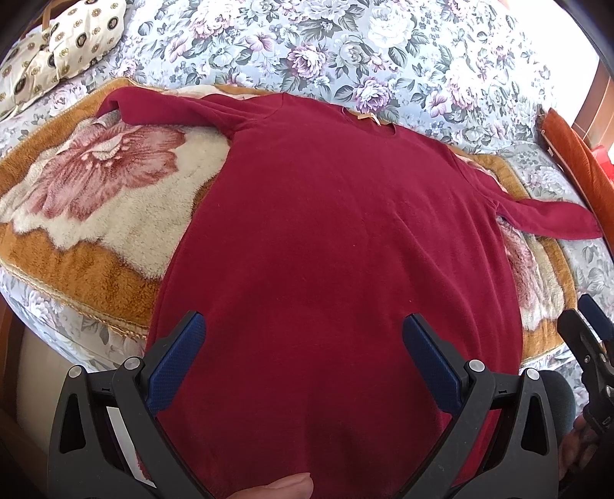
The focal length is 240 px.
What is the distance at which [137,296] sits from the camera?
0.14m

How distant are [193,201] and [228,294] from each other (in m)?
0.10

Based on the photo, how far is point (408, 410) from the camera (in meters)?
0.12

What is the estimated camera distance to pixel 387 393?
122 mm

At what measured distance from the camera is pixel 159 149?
8.71 inches

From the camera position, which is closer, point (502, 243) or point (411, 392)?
point (411, 392)

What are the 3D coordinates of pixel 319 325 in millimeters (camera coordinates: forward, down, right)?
(142, 45, 9)

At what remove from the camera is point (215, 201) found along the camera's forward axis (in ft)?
0.61

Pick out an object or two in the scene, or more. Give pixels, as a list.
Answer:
- brown floral blanket [96,200]

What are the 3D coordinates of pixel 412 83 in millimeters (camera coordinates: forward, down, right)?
(372, -360, 231)

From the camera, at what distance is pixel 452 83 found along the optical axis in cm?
35.8

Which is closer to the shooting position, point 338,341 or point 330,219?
point 338,341

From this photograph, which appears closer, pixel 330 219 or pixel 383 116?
pixel 330 219

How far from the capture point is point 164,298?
13.1cm

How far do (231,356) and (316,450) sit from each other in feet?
0.24

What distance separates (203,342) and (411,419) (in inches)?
5.41

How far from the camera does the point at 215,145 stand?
24.2cm
